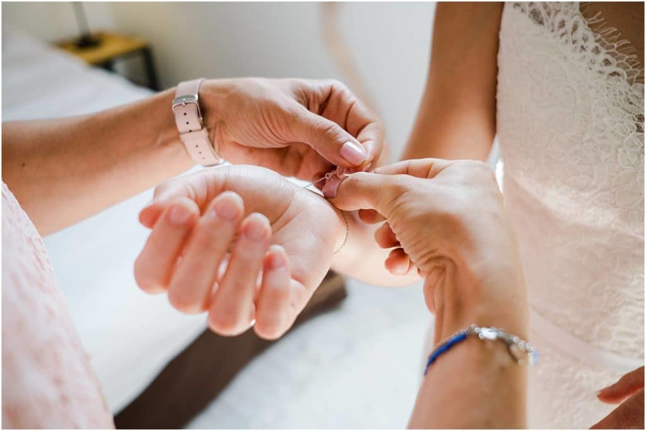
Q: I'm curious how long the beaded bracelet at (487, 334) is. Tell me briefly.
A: At its longest, the beaded bracelet at (487, 334) measures roughly 2.4 inches.
